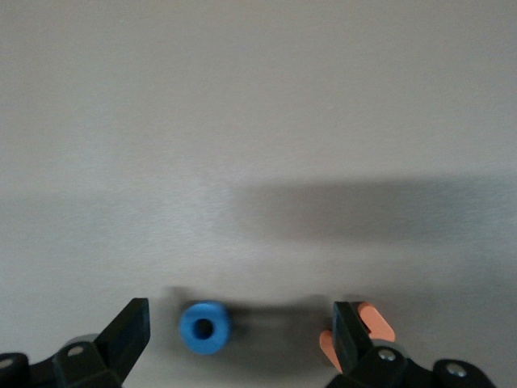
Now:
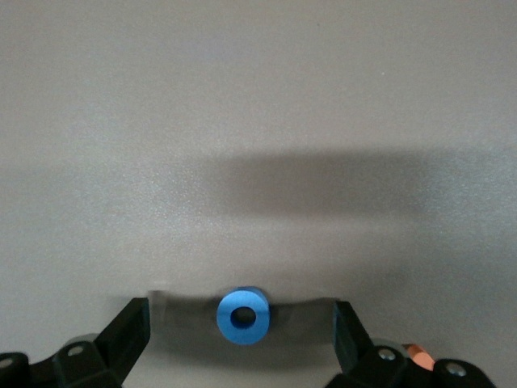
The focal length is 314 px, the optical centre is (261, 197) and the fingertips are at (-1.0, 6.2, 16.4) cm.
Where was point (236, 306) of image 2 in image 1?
[197, 317]
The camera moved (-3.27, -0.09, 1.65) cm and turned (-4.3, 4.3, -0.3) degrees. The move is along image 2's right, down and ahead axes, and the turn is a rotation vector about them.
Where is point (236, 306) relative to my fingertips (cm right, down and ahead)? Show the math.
Same point in image 1: (197, 317)
Lens distortion: small
With the camera's turn undone = (197, 317) rotated by (4.3, -4.3, 0.3) degrees = (173, 292)
Shift in x = 173 − 236 = -63 px
Pixels from centre = 173 − 261 = -88 px
Depth = (focal length × move right − pixels from centre × move ahead) ÷ shift = (314 × (-3.27) − (-88) × 1.65) ÷ (-63) = (-1026.78 − (-145.2)) ÷ (-63) = -881.58 ÷ (-63) = 14.0 cm
Right of the camera = (x − centre x) × depth ÷ focal length = (236 − 261) × 14.0 ÷ 314 = -1.1 cm
Down from the camera = (y − centre y) × depth ÷ focal length = (306 − 197) × 14.0 ÷ 314 = 4.9 cm
From the fingertips = (right, down, depth) − fingertips = (-1.1, 4.9, 14.0) − (-1.0, 6.2, 16.4) = (-0.1, -1.3, -2.4) cm
Between the fingers? maybe
